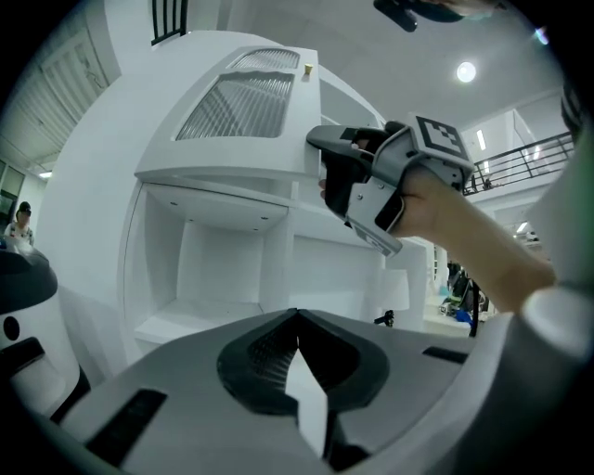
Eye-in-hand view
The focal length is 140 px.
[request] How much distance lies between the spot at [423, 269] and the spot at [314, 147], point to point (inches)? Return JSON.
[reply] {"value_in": 29.4}
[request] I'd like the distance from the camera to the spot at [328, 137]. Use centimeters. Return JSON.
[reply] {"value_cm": 14.1}
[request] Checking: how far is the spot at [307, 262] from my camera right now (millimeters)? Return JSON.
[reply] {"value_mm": 539}
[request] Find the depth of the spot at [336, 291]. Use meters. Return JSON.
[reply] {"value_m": 0.581}
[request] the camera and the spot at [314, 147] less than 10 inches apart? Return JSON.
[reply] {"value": true}
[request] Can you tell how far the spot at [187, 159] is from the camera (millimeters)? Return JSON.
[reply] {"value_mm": 147}
